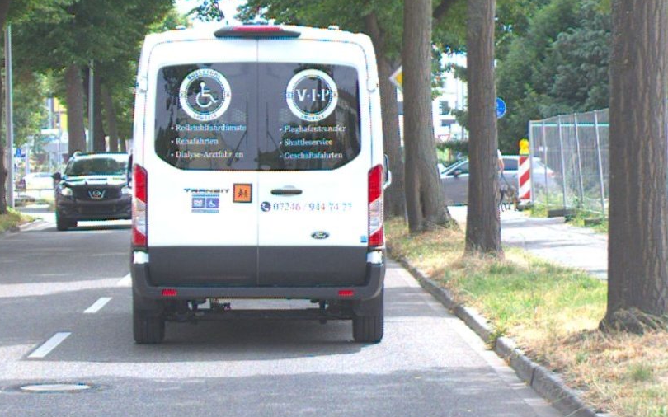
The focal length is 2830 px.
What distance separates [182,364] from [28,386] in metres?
2.07

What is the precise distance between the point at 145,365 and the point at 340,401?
334 centimetres

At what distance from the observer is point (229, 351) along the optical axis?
2215cm

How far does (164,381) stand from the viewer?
18910 mm

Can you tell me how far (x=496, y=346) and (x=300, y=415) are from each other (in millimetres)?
5981

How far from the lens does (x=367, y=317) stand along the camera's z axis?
2219 centimetres

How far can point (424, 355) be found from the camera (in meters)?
21.5

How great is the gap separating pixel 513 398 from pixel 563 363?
40.8 inches

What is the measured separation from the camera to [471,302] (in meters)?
28.2

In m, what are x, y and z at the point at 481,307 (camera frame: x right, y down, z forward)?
(1.38, 0.92, 26.45)

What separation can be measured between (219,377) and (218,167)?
234 centimetres

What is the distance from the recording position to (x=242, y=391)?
59.7 ft

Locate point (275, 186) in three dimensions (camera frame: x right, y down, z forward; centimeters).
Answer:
(-44, -16, 2112)

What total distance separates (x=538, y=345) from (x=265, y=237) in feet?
7.14

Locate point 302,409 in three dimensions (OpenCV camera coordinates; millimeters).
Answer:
(-191, 1199, 16929)

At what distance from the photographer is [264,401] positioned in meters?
17.5

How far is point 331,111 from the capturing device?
69.5 feet

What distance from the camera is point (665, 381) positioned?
16.3 m
